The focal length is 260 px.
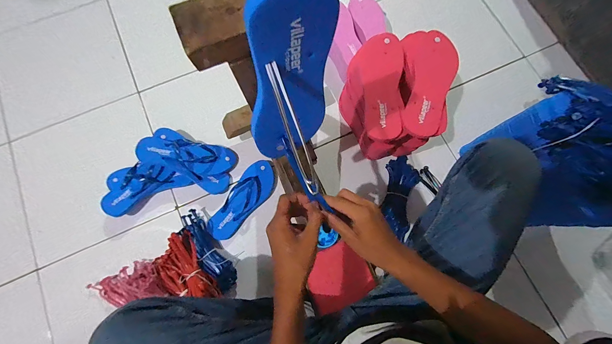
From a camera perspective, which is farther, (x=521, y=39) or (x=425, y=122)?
(x=521, y=39)

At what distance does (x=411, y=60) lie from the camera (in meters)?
0.566

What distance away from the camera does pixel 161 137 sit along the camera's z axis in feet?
2.325

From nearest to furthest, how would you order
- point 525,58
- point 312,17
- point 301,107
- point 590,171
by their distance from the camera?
point 312,17 → point 301,107 → point 590,171 → point 525,58

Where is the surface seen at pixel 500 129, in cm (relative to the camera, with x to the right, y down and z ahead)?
(45.0, -9.8, 59.6)

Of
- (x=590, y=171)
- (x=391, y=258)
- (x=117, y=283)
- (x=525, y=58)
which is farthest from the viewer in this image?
(x=525, y=58)

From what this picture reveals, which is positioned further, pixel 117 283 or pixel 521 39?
pixel 521 39

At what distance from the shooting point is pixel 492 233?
40.8 cm

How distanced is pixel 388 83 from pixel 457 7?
68.3 centimetres

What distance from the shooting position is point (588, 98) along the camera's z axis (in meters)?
0.498

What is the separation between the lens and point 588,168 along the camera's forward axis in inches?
17.42

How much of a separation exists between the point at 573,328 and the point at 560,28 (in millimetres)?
861

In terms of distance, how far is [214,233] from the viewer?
0.694 m

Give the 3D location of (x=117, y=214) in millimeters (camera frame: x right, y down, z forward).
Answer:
(-497, 112, 679)

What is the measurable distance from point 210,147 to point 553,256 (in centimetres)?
96.7

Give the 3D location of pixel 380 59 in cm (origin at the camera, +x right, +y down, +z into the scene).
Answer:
(16.5, -24.8, 56.8)

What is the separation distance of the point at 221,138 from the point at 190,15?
61.4 centimetres

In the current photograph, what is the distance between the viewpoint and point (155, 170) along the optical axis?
0.696m

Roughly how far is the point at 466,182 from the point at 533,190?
3.67 inches

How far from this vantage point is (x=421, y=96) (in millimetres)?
538

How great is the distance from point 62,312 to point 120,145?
486 millimetres

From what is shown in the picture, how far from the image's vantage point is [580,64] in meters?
0.793

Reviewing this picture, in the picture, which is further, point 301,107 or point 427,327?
point 427,327
